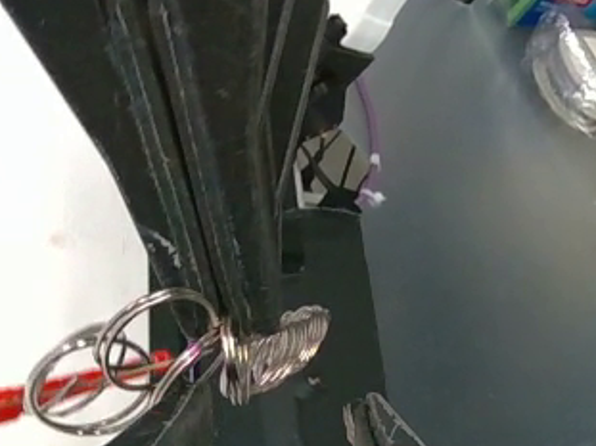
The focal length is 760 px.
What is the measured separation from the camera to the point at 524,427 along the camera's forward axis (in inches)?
21.45

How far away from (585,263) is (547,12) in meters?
0.267

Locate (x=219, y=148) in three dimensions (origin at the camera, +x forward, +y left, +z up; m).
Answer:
(0.129, 0.013, 0.012)

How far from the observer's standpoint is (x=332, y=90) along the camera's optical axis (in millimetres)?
474

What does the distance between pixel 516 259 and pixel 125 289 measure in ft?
1.102

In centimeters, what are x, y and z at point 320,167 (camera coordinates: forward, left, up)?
(59.4, -1.8, 4.2)

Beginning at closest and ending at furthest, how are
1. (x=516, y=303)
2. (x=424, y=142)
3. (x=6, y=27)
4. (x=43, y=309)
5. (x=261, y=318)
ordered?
(x=261, y=318), (x=43, y=309), (x=6, y=27), (x=516, y=303), (x=424, y=142)

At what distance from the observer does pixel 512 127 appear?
0.728 metres

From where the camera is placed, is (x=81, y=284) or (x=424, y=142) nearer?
(x=81, y=284)

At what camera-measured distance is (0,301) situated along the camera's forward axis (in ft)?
1.433

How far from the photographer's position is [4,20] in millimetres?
548

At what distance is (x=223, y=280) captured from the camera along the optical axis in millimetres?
142

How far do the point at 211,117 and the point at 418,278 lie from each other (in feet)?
1.544

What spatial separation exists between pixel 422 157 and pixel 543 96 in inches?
7.09

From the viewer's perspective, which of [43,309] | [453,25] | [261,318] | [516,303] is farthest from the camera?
[453,25]

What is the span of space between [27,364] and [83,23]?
34.5 cm

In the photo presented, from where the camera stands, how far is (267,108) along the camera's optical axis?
0.144 metres

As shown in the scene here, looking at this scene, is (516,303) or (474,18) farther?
(474,18)

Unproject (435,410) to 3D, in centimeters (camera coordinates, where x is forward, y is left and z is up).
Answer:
(52.1, -9.8, -13.2)

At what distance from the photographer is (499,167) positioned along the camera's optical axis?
0.688m

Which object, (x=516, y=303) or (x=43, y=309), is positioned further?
(x=516, y=303)

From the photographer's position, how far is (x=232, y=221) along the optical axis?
0.445 ft

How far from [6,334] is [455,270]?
1.117 feet
